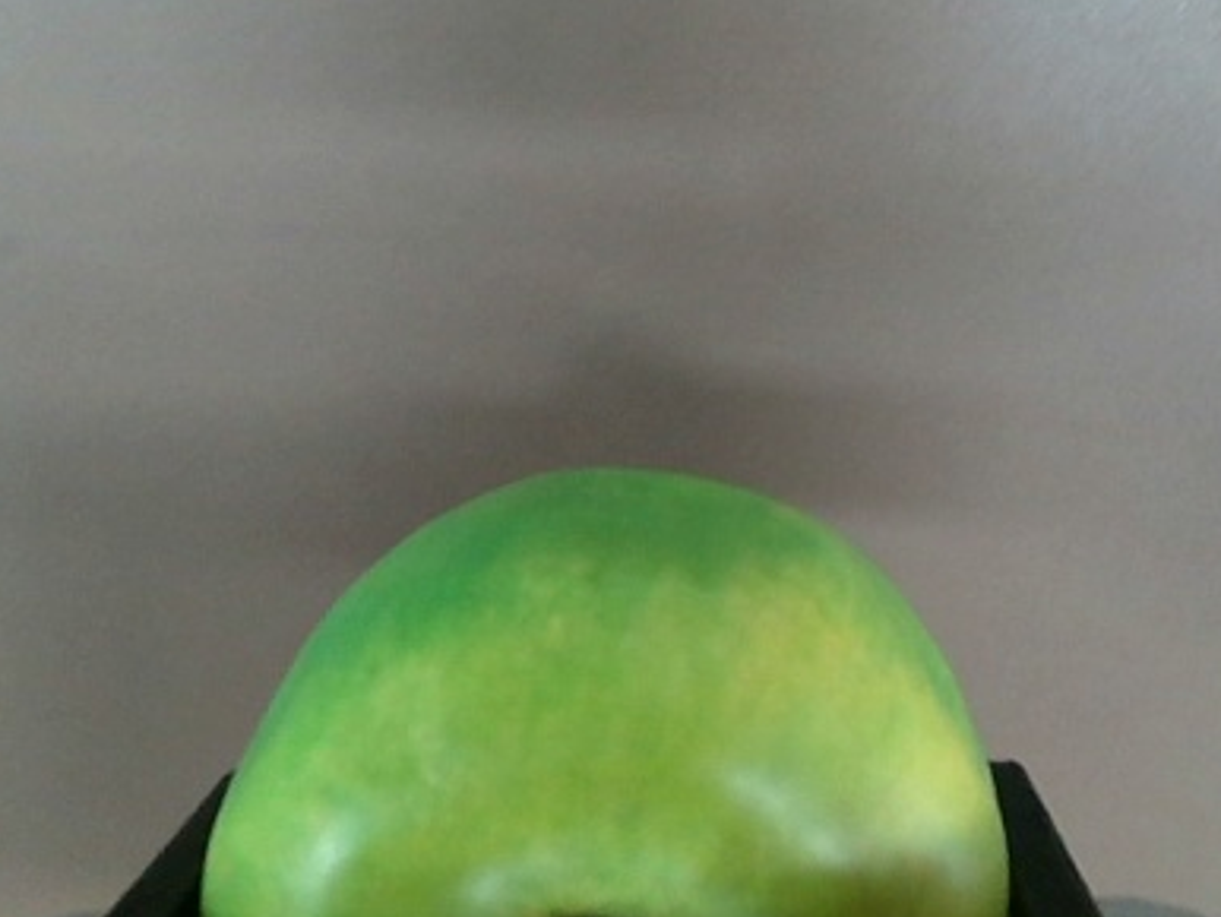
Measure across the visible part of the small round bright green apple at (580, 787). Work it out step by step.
Real size ≈ 7.3 cm
Opposite edges: (232, 787), (988, 787)
Size in the image = 988 - 232 = 756 px
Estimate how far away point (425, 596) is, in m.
0.12
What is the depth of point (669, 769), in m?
0.10
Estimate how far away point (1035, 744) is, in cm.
30.9
